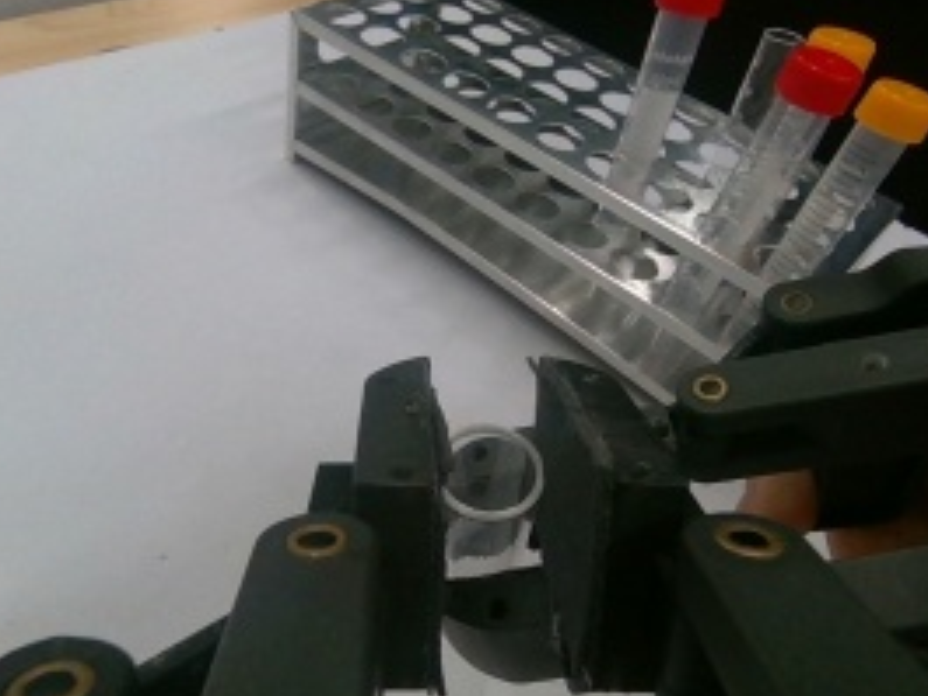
the red cap at pixel (x=821, y=78) - width: 0.021 meters.
nearer to lens (the metal tube rack at pixel (x=453, y=106) / the orange cap at pixel (x=898, y=110)): The orange cap.
the red cap at pixel (x=821, y=78) camera range: 0.211 meters.
